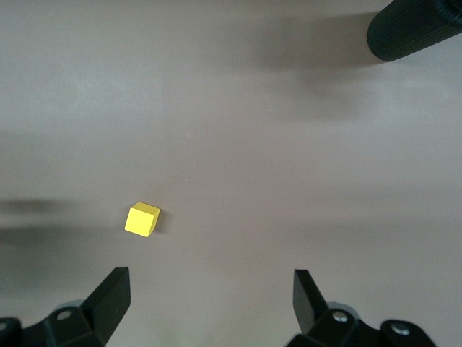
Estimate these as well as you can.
Is pulling the block located at (143, 215) to the right in the photo a way to move it away from the black cylinder located at (409, 25)? No.
With the origin at the block located at (143, 215) and x increasing to the right in the image, is the black cylinder located at (409, 25)'s x coordinate positive or negative? Positive.
After applying np.flipud to the image, which would appear higher, the black cylinder located at (409, 25) or the block located at (143, 215)? The block.
If you convert top-origin pixel y to y-up coordinates using y' = height - y, which has the larger y', the block located at (143, 215) or the black cylinder located at (409, 25)? The black cylinder.
